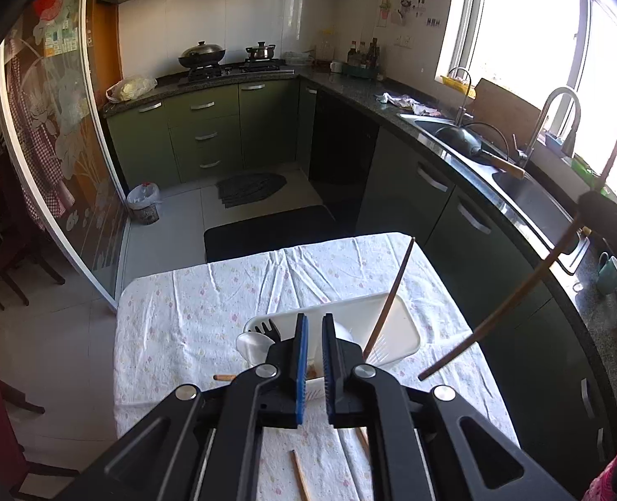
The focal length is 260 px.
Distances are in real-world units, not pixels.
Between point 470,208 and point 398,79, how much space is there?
4.119ft

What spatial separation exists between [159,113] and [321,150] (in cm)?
105.7

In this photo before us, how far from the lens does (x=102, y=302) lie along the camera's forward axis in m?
1.089

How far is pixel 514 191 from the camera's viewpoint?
28.55 inches

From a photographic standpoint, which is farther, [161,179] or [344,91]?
[161,179]

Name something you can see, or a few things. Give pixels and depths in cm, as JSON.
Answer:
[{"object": "dark chopstick", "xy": [392, 295], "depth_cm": 22.6}, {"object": "white spoon", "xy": [251, 347], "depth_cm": 19.3}, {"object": "black fork", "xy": [266, 330], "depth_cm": 21.0}, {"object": "cloth-covered tabletop", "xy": [183, 320], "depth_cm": 36.1}]

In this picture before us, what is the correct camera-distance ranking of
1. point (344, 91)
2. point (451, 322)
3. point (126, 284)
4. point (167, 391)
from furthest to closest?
point (126, 284), point (344, 91), point (451, 322), point (167, 391)

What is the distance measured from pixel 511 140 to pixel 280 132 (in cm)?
146.8

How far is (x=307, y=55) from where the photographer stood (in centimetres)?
166.5

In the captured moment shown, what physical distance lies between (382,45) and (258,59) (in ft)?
2.868

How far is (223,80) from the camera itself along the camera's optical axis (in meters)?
1.244

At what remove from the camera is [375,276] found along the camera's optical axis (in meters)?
0.444

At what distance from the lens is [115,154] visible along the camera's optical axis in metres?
1.264

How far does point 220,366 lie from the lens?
1.045 feet

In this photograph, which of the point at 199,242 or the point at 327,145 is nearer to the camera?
the point at 327,145

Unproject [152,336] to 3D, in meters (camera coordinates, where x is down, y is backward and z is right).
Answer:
(0.133, -0.335, -0.249)

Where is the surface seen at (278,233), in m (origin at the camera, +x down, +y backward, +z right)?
(-0.102, -1.497, -0.178)

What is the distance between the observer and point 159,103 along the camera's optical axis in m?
1.168
